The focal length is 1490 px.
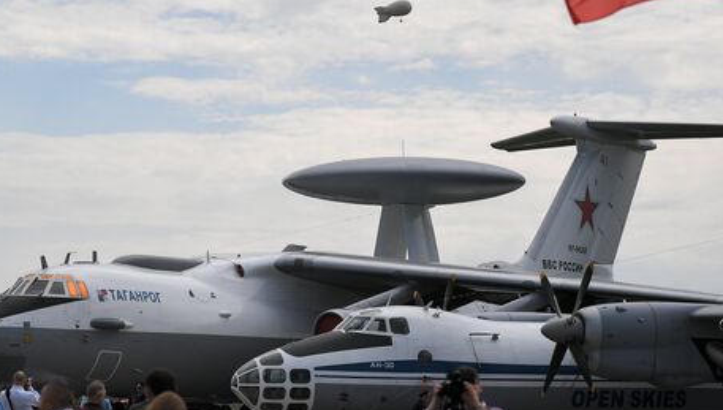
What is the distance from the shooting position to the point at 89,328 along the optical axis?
90.2 feet

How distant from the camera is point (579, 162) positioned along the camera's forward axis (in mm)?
33940

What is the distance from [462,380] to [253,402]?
11.6m

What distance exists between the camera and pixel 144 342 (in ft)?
92.4

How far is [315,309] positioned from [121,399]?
14.9 feet

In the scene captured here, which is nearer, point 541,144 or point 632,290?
point 632,290

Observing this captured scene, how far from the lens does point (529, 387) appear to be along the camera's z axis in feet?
74.3

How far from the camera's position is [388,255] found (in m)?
40.6

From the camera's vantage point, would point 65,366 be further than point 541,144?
No

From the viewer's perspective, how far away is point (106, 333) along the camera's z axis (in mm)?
27728

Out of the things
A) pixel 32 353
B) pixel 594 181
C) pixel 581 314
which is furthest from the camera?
pixel 594 181

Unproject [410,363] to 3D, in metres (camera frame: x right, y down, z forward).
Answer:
(0.71, 2.30, 21.72)

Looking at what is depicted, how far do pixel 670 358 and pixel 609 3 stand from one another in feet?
35.9

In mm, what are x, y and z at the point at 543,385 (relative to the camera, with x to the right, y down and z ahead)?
(2747, 2726, 22709)

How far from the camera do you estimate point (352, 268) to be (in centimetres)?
3047

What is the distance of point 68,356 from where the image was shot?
89.7 ft

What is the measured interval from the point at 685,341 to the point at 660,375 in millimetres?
634

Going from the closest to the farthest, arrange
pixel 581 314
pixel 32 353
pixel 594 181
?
pixel 581 314 < pixel 32 353 < pixel 594 181

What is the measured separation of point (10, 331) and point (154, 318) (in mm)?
2844

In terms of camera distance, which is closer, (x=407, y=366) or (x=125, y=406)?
(x=407, y=366)

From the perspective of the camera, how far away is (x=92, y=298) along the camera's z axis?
2770 centimetres

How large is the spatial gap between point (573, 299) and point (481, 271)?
1.94 meters

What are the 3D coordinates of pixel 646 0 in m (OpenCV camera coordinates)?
(2.10, -1.50, 11.11)
